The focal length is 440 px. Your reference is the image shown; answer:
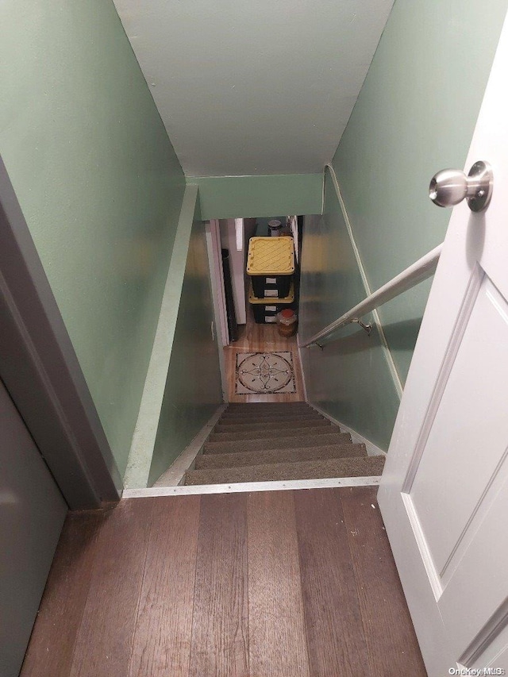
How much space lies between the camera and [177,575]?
47.7 inches

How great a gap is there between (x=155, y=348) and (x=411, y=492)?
1.09m

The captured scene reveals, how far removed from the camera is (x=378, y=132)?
5.49ft

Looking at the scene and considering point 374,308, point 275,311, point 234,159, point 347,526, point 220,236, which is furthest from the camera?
point 275,311

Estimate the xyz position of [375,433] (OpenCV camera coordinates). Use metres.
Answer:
(0.53, 0.41, 1.89)

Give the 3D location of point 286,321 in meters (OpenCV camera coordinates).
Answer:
(0.36, -0.19, 4.85)

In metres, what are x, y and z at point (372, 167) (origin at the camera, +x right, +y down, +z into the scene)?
(0.47, -0.68, 1.75)

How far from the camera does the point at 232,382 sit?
4453 mm

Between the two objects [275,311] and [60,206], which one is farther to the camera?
[275,311]

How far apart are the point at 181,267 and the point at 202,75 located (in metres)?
0.85

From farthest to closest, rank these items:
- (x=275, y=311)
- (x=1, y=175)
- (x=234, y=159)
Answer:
(x=275, y=311) → (x=234, y=159) → (x=1, y=175)

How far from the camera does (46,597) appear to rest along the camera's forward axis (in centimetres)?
118

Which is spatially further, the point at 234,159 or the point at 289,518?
the point at 234,159

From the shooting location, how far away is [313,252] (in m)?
3.65

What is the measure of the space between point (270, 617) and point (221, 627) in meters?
0.13

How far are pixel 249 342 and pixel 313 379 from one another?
49.6 inches

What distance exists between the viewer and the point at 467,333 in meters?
0.73

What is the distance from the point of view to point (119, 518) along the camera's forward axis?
1.32m

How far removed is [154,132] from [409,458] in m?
1.76

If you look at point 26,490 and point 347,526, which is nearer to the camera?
point 26,490

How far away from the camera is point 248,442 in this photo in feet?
7.61

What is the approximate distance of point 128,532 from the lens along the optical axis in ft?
4.23

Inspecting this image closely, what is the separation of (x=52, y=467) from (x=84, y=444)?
133 millimetres
